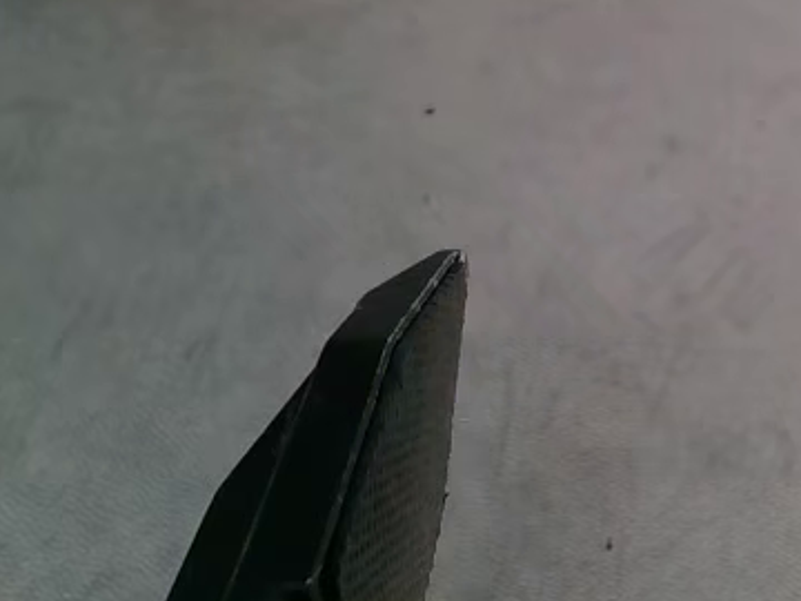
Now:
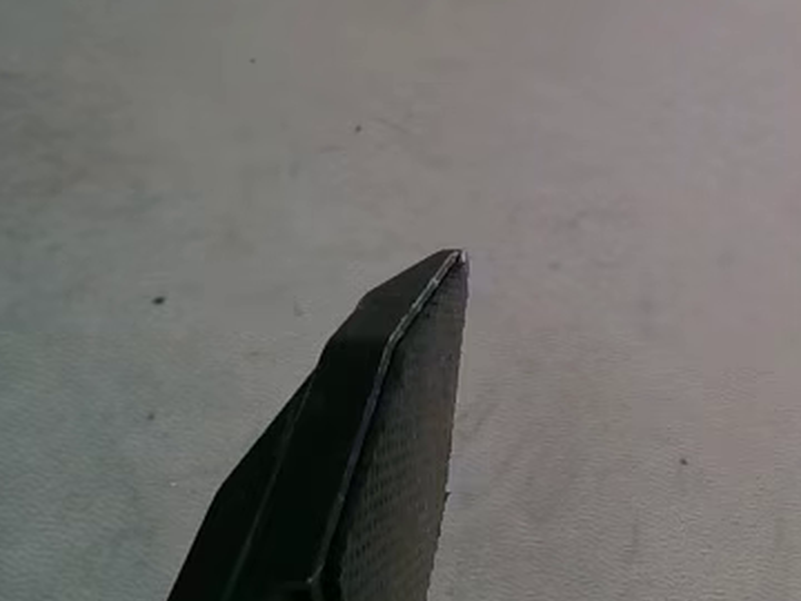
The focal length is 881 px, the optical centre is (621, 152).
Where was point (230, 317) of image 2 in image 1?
[479, 137]
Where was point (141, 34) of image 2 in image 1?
out of view
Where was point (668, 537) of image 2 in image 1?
out of view
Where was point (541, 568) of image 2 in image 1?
[739, 370]
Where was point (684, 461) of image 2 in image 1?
out of view
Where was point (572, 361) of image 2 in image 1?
[770, 208]
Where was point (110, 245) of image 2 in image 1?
[382, 71]
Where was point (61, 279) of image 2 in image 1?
[345, 93]
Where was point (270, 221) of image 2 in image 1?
[510, 65]
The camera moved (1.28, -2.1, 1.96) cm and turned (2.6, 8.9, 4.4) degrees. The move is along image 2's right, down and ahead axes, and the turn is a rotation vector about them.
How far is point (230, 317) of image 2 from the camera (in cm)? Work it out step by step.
Same point in image 1: (479, 137)
Lens distortion: small
With the camera's turn undone = (479, 137) rotated by (-2.6, -8.9, -4.4) degrees = (335, 194)
Shift in y = 194 − 317 = -123 px
Pixels from centre = 194 − 152 = 42 px
Depth = (focal length × move down − pixels from centre × move ahead) ÷ shift = (881 × (-2.1) − 42 × 1.96) ÷ (-123) = (-1850.1 − 82.32) ÷ (-123) = -1932.42 ÷ (-123) = 15.7 cm
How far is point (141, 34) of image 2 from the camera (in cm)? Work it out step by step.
Same point in image 1: out of view, so can't triangulate
Depth ≈ 19.3 cm
